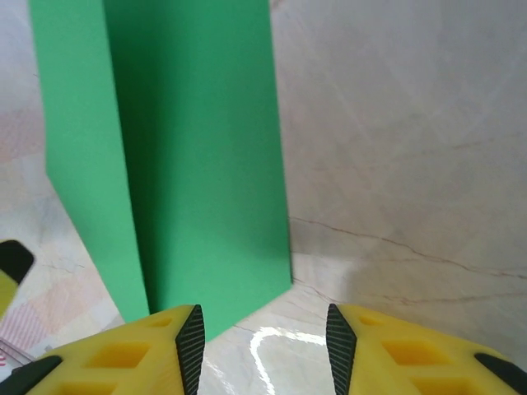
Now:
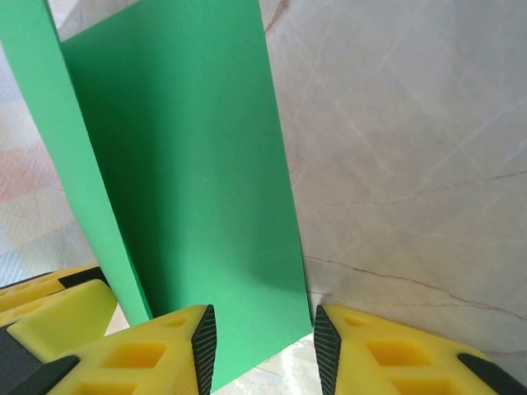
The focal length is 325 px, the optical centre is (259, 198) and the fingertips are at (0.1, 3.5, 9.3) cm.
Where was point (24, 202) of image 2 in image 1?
[6, 167]
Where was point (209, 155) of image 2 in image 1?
[209, 121]
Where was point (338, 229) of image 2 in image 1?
[321, 192]
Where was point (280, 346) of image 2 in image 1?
[260, 303]
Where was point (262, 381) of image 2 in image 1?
[239, 339]
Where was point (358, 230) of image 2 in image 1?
[338, 193]
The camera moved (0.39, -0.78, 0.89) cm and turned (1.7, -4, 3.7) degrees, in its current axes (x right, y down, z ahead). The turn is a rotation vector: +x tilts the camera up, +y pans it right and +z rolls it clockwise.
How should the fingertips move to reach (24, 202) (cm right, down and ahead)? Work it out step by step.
In image 1: (6, 167)
Lens distortion: small
Corrected for the turn = (6, 167) rotated by (-1.7, 4, -3.7) degrees = (40, 193)
Disparity in x = 40 - 24 = 16 px
Pixels from centre = 40 - 259 = -219 px
Depth = (focal length * move right - pixels from centre * move ahead) / disparity = (325 * 0.39 - (-219) * 0.89) / 16 = (126.75 - (-194.91)) / 16 = 321.66 / 16 = 20.1 cm
Right of the camera ~ -14.8 cm
Down from the camera ~ 0.2 cm
From the fingertips = (right, down, depth) - fingertips = (-14.8, 0.2, 20.1) - (0.1, 3.5, 9.3) = (-14.9, -3.3, 10.8) cm
Between the fingers? no
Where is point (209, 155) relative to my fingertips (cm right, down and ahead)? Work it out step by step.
In image 1: (209, 121)
Lens distortion: small
Corrected for the turn = (209, 121) rotated by (-1.7, 4, -3.7) degrees = (228, 134)
Disparity in y = 134 - 155 = -21 px
Pixels from centre = 134 - 198 = -64 px
Depth = (focal length * move down - pixels from centre * move ahead) / disparity = (325 * (-0.78) - (-64) * 0.89) / (-21) = (-253.5 - (-56.96)) / (-21) = -196.54 / (-21) = 9.4 cm
Right of the camera = (x - centre x) * depth / focal length = (209 - 259) * 9.4 / 325 = -1.4 cm
Down from the camera = (y - centre y) * depth / focal length = (155 - 198) * 9.4 / 325 = -1.2 cm
From the fingertips = (right, down, depth) - fingertips = (-1.4, -1.2, 9.4) - (0.1, 3.5, 9.3) = (-1.5, -4.7, 0.1) cm
Between the fingers? no
